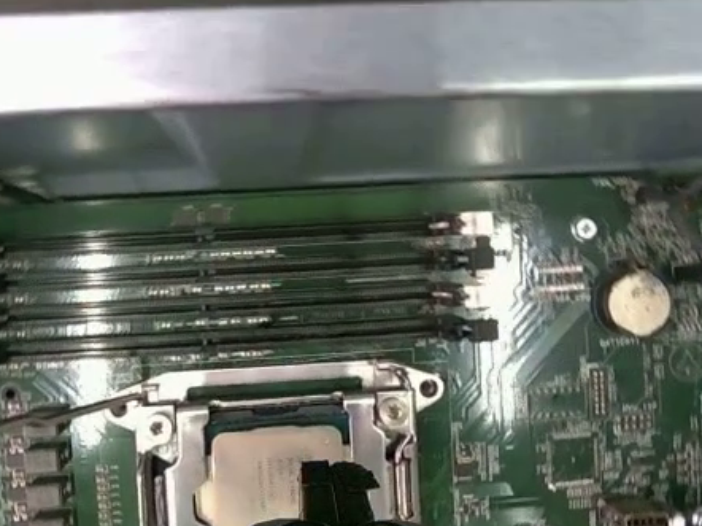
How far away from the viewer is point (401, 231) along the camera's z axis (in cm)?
19.3

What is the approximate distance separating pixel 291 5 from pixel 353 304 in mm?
153

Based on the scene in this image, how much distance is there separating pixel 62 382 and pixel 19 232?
0.152 ft

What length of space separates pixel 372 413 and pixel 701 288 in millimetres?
114

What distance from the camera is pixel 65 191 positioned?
17.9cm

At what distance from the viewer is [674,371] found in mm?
210

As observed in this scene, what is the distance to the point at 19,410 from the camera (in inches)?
7.07

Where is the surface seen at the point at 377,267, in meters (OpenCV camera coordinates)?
(0.008, 0.001, 0.193)

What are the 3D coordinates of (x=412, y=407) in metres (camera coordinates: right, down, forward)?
(0.018, 0.043, 0.193)

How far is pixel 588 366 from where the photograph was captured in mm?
206

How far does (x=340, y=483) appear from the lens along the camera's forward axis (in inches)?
5.78

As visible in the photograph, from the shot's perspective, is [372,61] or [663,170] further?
[663,170]

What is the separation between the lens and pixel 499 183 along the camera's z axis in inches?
7.89

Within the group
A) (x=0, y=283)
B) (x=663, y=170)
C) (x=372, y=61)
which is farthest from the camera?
(x=663, y=170)

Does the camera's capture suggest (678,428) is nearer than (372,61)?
No

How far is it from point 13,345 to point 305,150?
0.113 m

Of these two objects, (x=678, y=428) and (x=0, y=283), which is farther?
(x=678, y=428)

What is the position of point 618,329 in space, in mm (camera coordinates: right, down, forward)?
(82, 21, 203)

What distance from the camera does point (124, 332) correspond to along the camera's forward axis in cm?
18.3

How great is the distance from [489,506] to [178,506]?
0.096 metres

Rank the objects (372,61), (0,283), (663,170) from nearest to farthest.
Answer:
1. (372,61)
2. (0,283)
3. (663,170)

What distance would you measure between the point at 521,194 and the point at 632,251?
0.040 metres

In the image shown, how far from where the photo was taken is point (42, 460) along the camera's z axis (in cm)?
17.5
